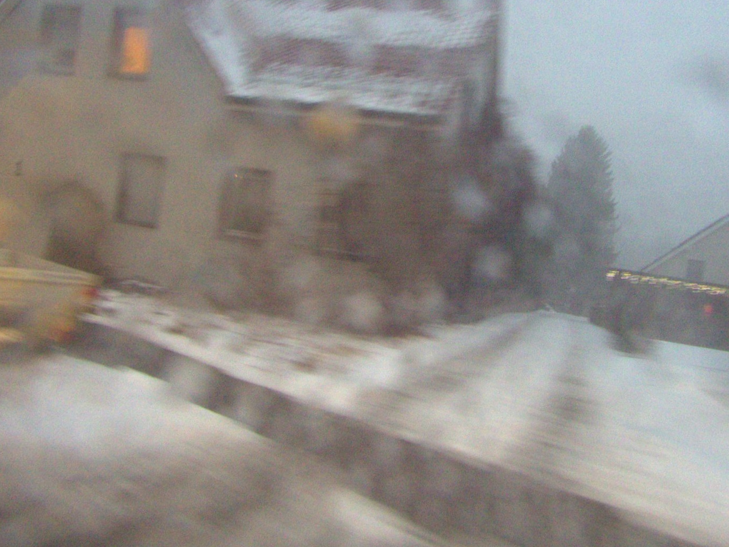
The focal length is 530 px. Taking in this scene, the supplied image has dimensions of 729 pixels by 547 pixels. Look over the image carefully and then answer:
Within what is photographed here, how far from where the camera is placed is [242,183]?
38.1 feet

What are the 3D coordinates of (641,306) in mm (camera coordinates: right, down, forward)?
(14597, 1708, 26277)

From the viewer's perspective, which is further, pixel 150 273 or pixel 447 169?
pixel 150 273

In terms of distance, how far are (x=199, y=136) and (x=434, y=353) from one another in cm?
690

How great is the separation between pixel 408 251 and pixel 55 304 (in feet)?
18.5

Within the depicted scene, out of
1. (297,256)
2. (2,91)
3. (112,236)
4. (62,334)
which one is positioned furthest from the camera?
(2,91)

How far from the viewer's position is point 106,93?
12265mm

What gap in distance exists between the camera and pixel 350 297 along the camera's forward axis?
10.2 m

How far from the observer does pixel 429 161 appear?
353 inches

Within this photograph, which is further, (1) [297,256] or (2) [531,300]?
(2) [531,300]

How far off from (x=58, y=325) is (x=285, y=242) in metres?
5.11

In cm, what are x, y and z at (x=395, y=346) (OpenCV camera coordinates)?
(48, 105, 788)

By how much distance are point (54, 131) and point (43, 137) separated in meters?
0.35

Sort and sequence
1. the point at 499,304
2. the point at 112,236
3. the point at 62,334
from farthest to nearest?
the point at 499,304 → the point at 112,236 → the point at 62,334

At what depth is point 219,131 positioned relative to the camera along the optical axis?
1127 centimetres

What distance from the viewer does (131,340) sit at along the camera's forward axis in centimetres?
777

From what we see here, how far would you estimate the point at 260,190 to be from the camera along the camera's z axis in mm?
11439

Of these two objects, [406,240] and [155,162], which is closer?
[406,240]

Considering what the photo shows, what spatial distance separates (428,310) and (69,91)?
9.31 metres

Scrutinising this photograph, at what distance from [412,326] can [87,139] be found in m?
8.41

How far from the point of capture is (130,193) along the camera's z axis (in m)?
12.4

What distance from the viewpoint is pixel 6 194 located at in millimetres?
13303

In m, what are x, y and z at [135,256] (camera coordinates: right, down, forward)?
(-4.92, -0.35, 12.06)
